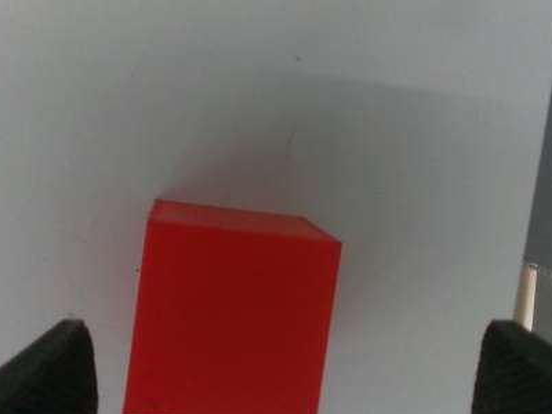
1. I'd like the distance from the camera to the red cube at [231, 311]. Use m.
0.148
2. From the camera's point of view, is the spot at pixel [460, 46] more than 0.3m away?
nope
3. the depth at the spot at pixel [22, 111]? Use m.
0.186
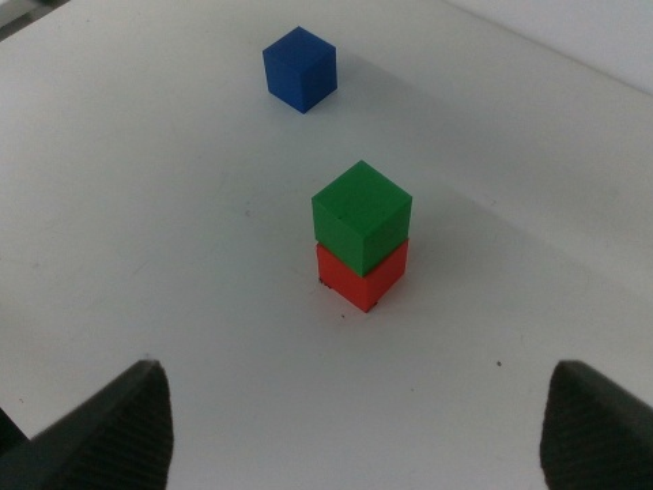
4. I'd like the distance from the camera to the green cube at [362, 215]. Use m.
0.396
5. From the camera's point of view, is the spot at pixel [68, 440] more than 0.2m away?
nope
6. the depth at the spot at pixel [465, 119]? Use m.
0.589
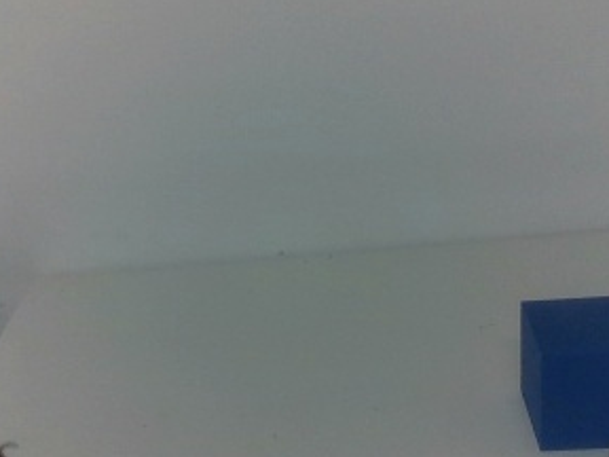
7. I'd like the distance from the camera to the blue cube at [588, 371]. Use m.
0.401
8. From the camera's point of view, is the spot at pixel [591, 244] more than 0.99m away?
nope
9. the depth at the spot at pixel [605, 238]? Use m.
0.625
